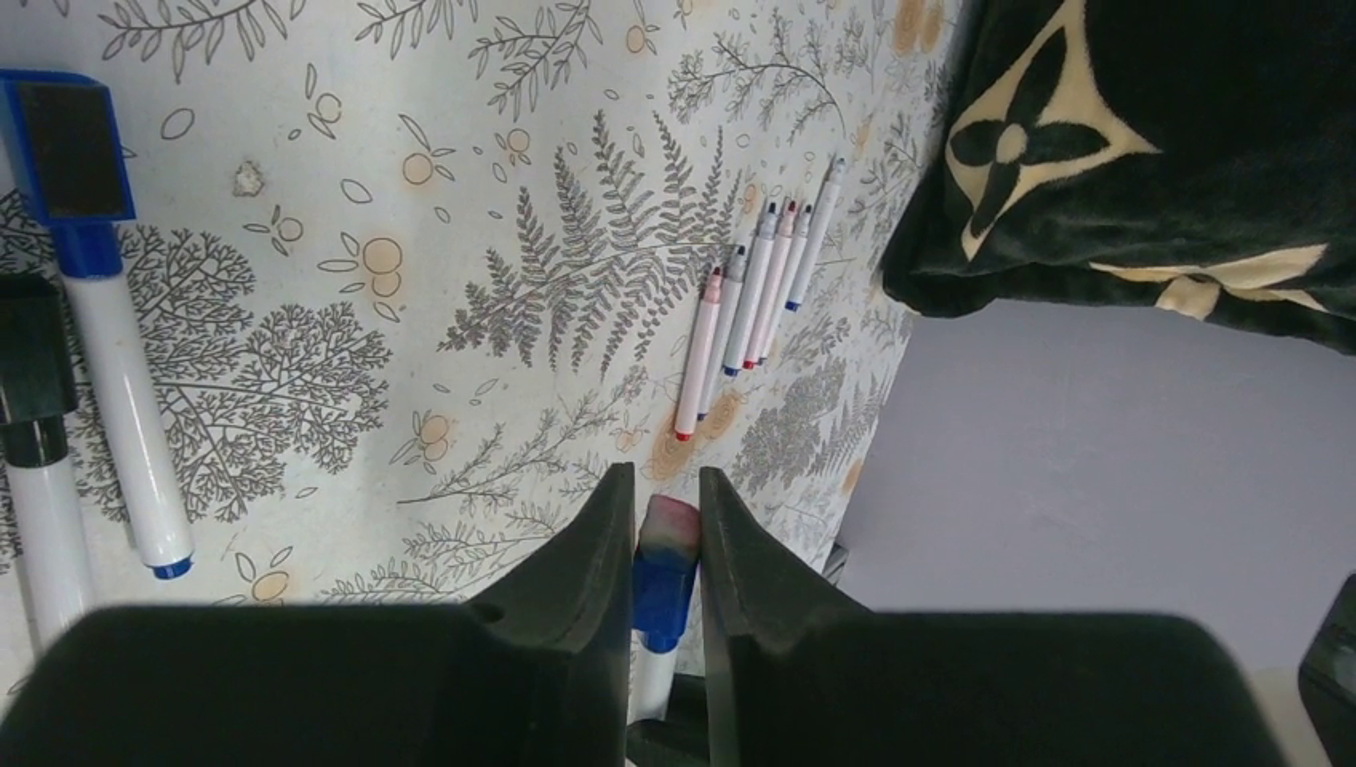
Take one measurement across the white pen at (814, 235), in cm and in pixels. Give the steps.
Physical size ~ 8.4 cm
Edge pixels: (789, 309), (841, 158)
Size in the image = sqrt((841 - 789)**2 + (309 - 158)**2) = 160 px
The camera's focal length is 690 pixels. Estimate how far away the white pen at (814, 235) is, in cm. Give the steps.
Distance = focal length * physical size / size in the image = 690 * 8.4 / 160 = 36.2 cm
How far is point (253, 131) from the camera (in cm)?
14.2
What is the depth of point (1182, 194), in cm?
40.8
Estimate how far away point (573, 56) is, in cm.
20.2
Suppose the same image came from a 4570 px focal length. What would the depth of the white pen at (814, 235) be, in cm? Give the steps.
Distance = focal length * physical size / size in the image = 4570 * 8.4 / 160 = 239.9 cm
